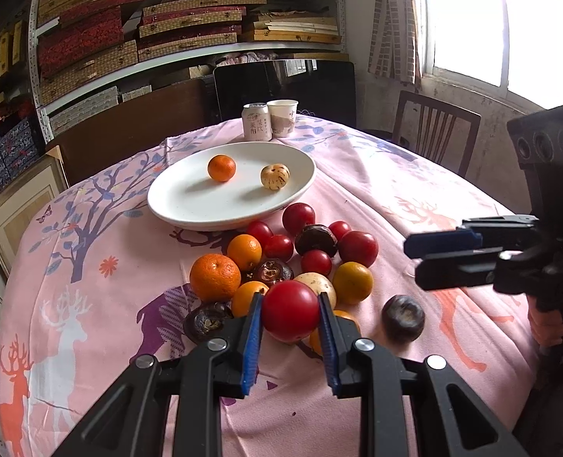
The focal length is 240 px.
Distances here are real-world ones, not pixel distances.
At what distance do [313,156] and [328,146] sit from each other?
60 mm

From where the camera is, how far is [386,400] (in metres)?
0.048

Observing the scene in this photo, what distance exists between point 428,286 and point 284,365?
0.405ft

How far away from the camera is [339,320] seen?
9.2 centimetres

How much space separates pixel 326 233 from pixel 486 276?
15.8 centimetres

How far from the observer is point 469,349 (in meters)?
0.140

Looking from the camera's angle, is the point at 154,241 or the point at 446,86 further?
the point at 446,86

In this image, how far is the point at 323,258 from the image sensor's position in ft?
0.715

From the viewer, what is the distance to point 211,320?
17.9 cm

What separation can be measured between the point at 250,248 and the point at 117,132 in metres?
1.127

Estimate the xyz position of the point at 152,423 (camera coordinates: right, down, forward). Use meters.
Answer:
(-0.037, 0.054, 0.043)

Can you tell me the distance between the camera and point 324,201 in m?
0.333

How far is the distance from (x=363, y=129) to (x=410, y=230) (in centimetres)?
158.0

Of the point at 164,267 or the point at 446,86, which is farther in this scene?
the point at 446,86

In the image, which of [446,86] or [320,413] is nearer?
[320,413]

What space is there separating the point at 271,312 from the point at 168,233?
0.241 metres

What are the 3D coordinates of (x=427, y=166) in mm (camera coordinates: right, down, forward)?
(283, -124, 393)

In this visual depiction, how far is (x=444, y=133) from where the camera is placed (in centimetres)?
72.3

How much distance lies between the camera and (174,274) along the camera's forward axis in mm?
239

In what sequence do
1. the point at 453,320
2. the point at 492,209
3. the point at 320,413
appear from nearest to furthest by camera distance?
the point at 320,413, the point at 453,320, the point at 492,209

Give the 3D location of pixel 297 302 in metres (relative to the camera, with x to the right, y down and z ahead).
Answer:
(0.007, 0.033, 0.102)

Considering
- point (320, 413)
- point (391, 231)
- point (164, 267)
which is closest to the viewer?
point (320, 413)

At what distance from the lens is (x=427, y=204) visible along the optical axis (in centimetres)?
31.4
